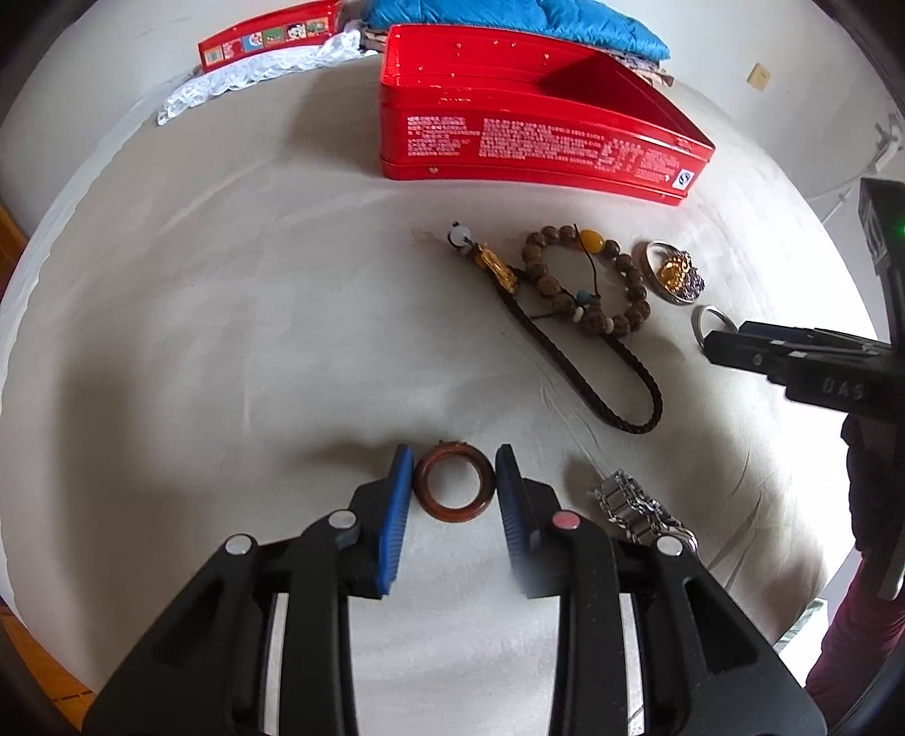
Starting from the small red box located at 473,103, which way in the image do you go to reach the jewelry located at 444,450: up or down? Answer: down
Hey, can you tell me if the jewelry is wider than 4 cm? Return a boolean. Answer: false
